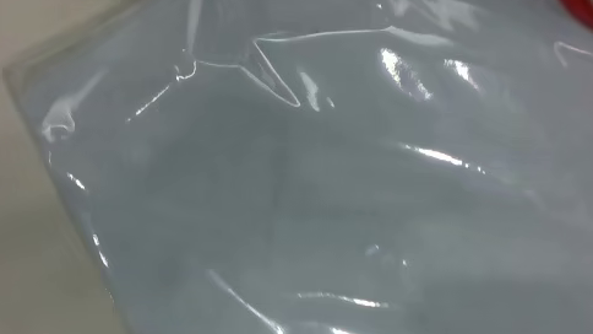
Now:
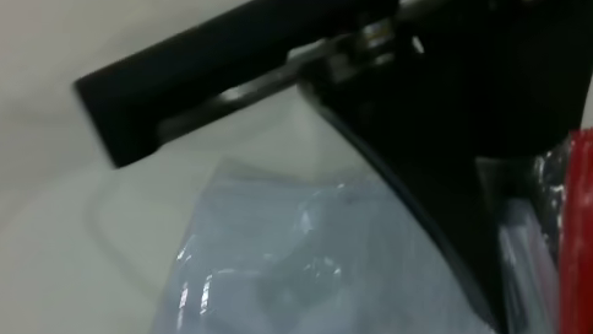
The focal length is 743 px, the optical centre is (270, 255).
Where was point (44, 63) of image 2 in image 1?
out of view
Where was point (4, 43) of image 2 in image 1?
out of view
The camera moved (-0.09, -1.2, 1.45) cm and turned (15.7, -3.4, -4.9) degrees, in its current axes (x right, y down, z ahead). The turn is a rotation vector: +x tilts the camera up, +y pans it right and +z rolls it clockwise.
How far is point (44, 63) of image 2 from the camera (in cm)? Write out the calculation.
In image 1: out of view, so can't triangulate
Estimated depth: about 40.1 cm
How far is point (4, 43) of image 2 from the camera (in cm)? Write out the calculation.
In image 1: out of view, so can't triangulate
Estimated depth: about 41.4 cm
